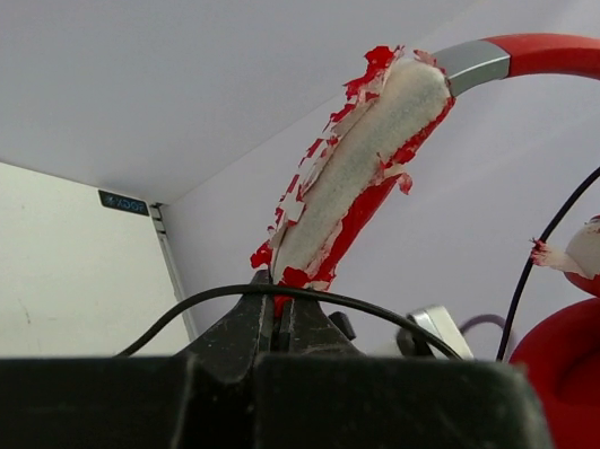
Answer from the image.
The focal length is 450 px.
The distance between the lens and the headphones at x=599, y=393 is 15 centimeters.
Seen from the camera, of the surface at x=525, y=161 and the surface at x=211, y=153 the further one is the surface at x=211, y=153.
In the real scene, the surface at x=384, y=1 and the headphones at x=599, y=393 are separated by 62 centimeters, point to point.
From the lens, the surface at x=245, y=56 is about 63 centimeters away.
